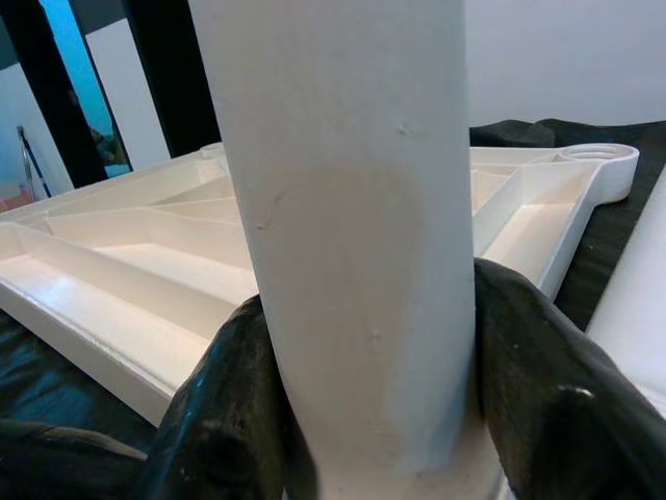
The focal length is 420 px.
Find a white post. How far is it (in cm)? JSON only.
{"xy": [338, 94], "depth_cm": 5.5}
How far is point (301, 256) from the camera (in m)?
0.060
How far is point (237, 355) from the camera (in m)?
0.064
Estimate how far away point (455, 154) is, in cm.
6.1
